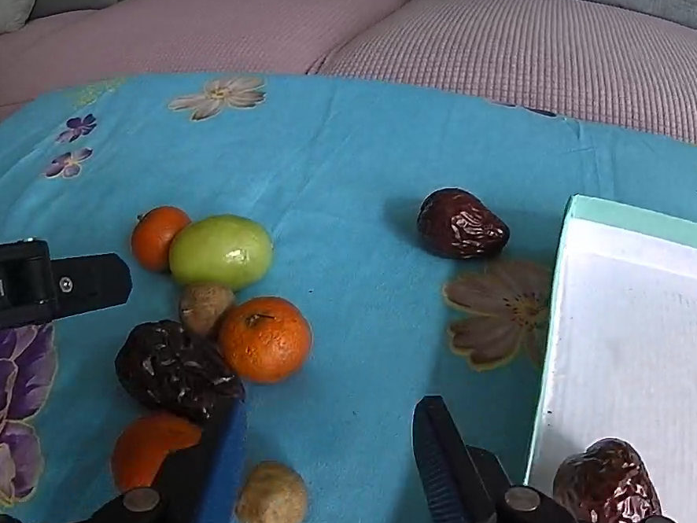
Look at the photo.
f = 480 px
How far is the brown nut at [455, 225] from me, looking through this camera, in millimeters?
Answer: 218 mm
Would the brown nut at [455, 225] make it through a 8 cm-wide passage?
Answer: yes
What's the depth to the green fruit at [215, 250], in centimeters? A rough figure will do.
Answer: 22 cm
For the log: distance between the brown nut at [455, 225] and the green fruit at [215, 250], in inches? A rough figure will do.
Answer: 4 in
